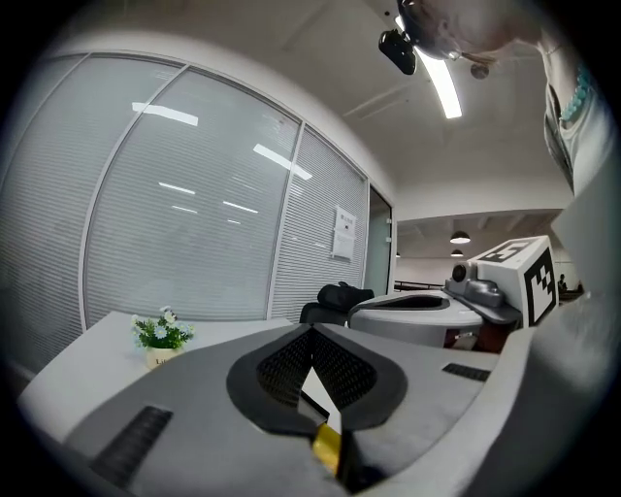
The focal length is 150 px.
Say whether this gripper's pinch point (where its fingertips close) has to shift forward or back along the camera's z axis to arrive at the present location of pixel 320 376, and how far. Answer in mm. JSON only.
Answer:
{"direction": "back", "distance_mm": 23}

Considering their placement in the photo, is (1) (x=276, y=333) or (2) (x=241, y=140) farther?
(2) (x=241, y=140)

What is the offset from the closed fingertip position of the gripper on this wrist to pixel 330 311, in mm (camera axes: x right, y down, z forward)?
(109, 338, 767)

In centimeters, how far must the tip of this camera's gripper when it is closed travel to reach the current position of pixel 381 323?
4.7

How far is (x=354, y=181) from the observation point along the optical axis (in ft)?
5.440

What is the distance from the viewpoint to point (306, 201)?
1155 millimetres

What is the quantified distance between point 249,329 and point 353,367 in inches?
31.99

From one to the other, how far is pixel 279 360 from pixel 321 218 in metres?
1.243

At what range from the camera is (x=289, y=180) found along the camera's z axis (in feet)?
3.391

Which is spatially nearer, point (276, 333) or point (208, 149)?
point (276, 333)

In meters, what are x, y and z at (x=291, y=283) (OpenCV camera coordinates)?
(-0.149, 0.256, 1.049)

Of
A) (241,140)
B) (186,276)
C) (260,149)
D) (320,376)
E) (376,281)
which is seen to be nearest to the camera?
(320,376)

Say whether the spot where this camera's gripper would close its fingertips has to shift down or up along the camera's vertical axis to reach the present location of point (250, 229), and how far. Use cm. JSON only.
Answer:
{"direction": "up", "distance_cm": 17.5}

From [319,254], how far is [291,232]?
32.9cm

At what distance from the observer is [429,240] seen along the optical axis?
4076 millimetres

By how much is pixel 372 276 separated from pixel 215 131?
2701 mm

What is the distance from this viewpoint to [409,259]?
15.075 feet

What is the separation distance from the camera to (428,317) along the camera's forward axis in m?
0.084

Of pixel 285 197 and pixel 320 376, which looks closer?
pixel 320 376

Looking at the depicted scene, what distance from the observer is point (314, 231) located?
120.8 cm

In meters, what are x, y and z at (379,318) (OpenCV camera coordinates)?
(0.051, 0.053, 0.099)

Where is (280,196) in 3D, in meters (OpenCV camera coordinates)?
(-0.221, -0.377, 0.998)

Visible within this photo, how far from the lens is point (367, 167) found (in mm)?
1822

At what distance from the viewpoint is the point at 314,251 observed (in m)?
1.203

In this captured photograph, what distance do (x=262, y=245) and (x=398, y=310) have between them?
2.953 ft

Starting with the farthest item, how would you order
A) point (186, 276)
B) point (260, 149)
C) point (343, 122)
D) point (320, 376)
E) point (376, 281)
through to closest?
point (376, 281) > point (343, 122) > point (260, 149) > point (186, 276) > point (320, 376)

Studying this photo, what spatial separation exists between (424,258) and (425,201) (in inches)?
120.52
